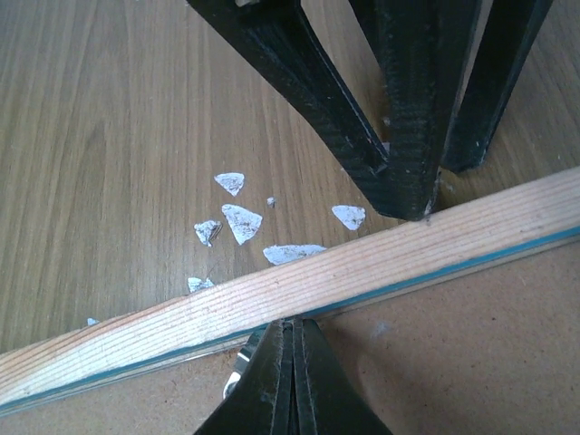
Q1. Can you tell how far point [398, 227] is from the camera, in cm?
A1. It's 9.4 centimeters away.

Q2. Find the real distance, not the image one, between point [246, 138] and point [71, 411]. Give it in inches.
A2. I get 4.3 inches.

